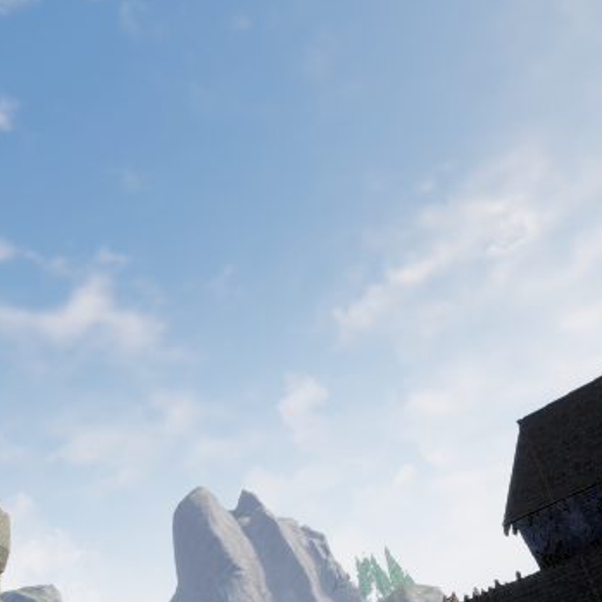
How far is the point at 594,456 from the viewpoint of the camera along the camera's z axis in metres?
37.7

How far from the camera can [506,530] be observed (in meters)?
39.1

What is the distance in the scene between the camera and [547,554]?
38079mm

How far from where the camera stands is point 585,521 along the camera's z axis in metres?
37.0

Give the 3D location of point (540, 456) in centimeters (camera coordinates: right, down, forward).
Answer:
(1515, 946, 4032)

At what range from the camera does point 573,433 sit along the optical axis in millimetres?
39594

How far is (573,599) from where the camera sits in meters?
34.7

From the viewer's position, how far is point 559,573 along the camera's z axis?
36.0m

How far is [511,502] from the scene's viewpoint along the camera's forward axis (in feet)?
131

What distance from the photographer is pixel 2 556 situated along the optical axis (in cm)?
1914

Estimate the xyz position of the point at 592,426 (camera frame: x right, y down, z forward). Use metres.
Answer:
(17.86, 7.25, 38.94)
